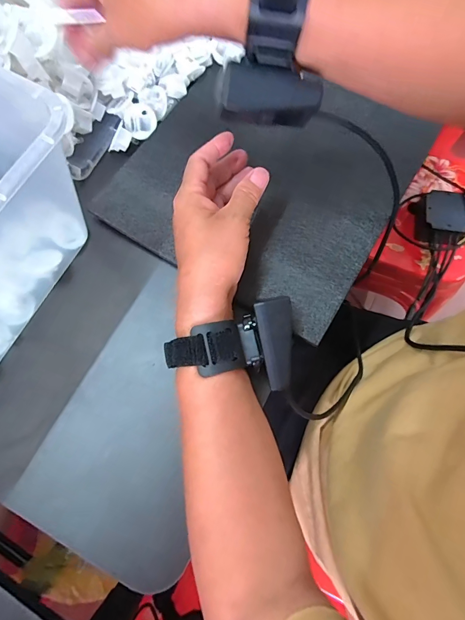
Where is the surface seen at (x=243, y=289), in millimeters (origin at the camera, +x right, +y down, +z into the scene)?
(10, -18, 322)

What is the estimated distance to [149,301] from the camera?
0.332 meters

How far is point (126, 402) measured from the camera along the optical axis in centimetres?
30.1

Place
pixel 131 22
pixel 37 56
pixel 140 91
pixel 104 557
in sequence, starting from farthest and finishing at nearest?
1. pixel 140 91
2. pixel 37 56
3. pixel 104 557
4. pixel 131 22

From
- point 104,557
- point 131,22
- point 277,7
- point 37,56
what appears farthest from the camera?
point 37,56

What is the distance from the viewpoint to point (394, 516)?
21.8 cm

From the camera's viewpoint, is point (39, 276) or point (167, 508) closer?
point (167, 508)

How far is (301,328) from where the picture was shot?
304 millimetres

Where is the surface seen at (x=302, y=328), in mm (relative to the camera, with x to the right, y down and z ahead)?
(59, 15, 304)

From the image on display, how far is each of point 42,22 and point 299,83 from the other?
238 mm

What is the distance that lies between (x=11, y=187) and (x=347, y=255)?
262mm

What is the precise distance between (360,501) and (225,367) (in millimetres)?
135

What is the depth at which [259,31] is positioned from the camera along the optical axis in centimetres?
23.2

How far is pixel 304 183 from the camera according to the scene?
351mm

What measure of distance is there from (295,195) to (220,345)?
182 mm

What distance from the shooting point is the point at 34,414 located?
299 mm

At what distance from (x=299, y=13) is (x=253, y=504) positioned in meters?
0.309

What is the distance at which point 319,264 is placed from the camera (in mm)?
327

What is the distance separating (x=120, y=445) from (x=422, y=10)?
368 mm

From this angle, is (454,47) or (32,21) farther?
(32,21)

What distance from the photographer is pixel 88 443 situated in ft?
0.949

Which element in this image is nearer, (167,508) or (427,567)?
(427,567)

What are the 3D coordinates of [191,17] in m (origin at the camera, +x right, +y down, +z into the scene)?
(-0.026, -0.188, 0.231)
